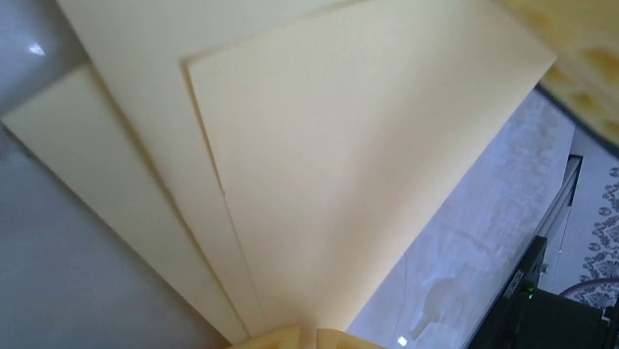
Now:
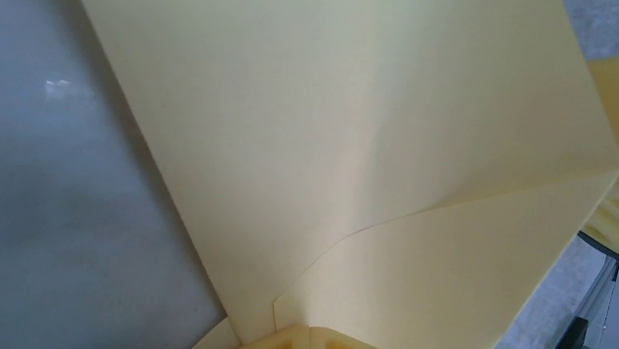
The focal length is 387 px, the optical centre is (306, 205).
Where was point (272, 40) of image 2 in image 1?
out of view
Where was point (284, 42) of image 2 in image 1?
out of view
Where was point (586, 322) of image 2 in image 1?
[545, 240]
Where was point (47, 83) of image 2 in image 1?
out of view
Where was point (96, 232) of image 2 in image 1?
out of view
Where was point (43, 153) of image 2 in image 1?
out of view
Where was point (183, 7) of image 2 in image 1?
out of view
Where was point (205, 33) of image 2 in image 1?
out of view
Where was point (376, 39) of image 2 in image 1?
out of view
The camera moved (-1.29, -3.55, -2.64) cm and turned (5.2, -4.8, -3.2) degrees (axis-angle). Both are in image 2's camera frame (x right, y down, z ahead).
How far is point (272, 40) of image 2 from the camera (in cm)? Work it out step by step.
Same point in image 1: out of view, so can't triangulate
Depth by eye ≈ 7.2 cm
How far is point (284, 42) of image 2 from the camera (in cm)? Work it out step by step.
Same point in image 1: out of view, so can't triangulate
Depth by eye ≈ 7.4 cm
